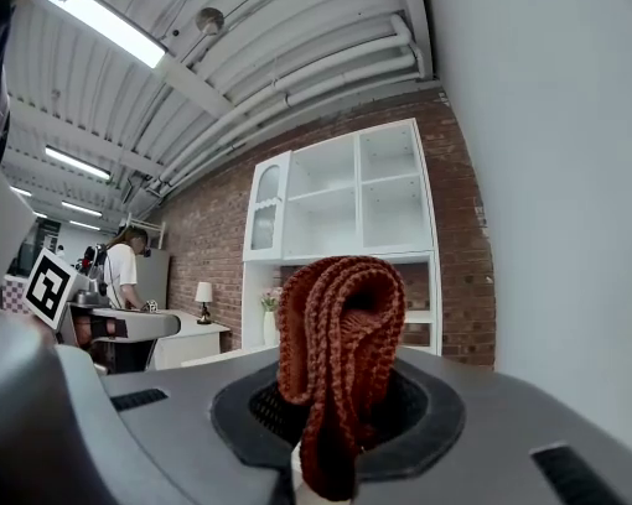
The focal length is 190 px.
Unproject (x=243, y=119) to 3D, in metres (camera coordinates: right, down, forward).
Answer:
(-0.746, -1.290, 1.574)

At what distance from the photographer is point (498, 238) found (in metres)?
0.622

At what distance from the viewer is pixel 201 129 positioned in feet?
6.459

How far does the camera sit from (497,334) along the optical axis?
2.033 ft

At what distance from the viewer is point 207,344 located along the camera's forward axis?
1373mm

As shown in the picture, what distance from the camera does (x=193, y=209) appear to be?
7.735 ft

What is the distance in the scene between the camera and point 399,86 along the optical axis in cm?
110.8

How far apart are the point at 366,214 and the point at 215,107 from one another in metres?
2.007

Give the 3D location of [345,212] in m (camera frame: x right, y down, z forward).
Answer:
(0.172, -0.242, 1.092)

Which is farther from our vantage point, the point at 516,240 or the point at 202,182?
the point at 202,182

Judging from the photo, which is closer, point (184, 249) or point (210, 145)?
point (210, 145)

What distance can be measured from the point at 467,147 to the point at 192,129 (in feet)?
9.578

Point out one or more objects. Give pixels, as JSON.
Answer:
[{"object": "rust-red cloth", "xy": [337, 366]}]

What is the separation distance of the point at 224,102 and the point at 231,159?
66.6cm

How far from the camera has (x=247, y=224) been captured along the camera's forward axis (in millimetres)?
1133

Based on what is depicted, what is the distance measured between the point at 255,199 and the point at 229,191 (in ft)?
3.395

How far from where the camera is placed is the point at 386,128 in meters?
0.785

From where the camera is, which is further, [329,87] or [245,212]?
[245,212]
